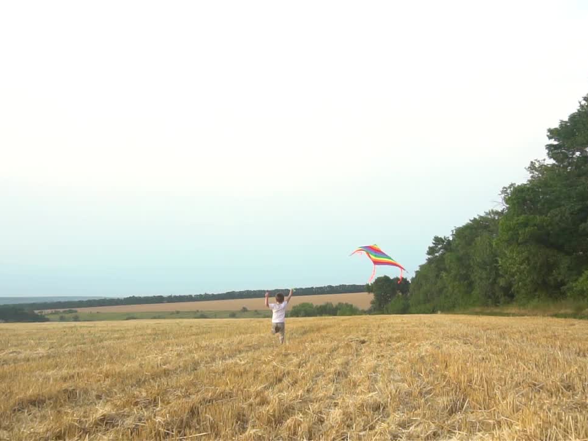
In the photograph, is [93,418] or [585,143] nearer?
[93,418]

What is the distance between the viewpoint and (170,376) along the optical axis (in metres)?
7.51

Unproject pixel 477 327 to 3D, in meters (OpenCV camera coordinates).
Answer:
(7.56, 4.43, 18.85)

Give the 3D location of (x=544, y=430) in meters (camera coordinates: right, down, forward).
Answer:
(2.21, 1.86, 4.07)

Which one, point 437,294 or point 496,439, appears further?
point 437,294

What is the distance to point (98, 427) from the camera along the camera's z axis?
4680mm

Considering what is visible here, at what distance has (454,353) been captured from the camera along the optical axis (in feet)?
29.9

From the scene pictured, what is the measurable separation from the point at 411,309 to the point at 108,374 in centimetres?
7601

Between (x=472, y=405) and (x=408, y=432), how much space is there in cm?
123

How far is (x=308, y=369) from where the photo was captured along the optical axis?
7.96 m

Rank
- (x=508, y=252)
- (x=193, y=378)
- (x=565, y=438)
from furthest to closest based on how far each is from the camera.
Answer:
(x=508, y=252) → (x=193, y=378) → (x=565, y=438)

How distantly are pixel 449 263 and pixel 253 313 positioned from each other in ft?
94.7

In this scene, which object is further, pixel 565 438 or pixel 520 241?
pixel 520 241

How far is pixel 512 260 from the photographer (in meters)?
38.2

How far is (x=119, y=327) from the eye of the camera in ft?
82.3

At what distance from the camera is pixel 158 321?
37.1m

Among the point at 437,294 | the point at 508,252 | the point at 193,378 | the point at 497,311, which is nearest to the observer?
the point at 193,378

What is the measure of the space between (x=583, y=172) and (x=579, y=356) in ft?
85.9

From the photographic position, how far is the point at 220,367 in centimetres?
830

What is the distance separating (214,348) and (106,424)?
6.98 m

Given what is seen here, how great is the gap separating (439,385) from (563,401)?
1.48m

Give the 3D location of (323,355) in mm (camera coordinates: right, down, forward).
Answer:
(630, 3011, 9890)

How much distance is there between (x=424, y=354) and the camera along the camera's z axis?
9.48 m
